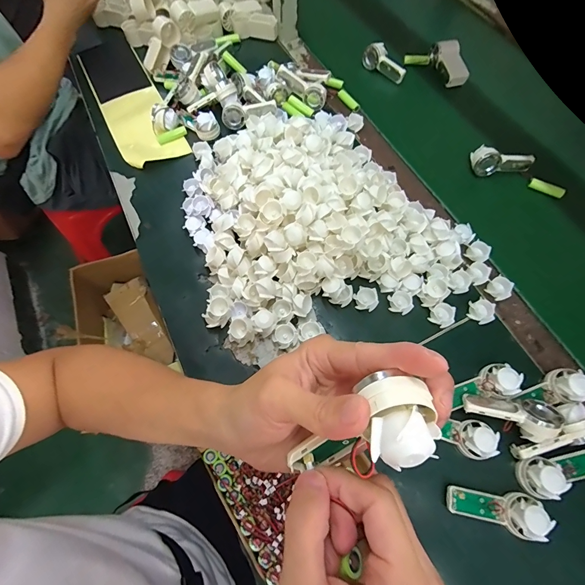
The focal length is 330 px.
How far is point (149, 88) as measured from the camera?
0.61 meters

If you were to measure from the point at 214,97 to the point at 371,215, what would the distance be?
35.1 cm

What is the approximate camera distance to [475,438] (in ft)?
1.12

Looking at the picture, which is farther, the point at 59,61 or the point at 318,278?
the point at 59,61

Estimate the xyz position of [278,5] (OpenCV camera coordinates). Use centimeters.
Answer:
(-2.5, -52.8, 59.8)

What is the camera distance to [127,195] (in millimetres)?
518

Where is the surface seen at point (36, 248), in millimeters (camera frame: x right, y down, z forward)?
(-1017, -174, 1293)

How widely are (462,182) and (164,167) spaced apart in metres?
0.68

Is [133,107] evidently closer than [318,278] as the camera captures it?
No

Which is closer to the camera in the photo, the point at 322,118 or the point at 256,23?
the point at 322,118

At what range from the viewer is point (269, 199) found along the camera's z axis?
1.316 feet

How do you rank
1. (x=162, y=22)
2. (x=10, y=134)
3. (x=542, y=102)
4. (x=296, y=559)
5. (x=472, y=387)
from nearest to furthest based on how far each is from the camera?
(x=296, y=559), (x=472, y=387), (x=10, y=134), (x=162, y=22), (x=542, y=102)

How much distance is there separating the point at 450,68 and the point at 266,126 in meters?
0.39

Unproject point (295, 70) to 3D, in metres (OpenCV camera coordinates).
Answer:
(0.006, -0.391, 0.572)

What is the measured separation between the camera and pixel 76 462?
36.54 inches

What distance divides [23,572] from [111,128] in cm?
60.8

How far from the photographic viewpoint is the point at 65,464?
91.4 cm

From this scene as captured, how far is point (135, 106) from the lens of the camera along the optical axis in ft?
1.94

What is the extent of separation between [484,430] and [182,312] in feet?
1.26

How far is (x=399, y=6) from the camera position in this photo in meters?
0.81

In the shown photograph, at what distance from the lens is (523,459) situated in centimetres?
34.8

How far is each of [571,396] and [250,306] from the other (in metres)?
0.38

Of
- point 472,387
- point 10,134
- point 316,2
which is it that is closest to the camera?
point 472,387
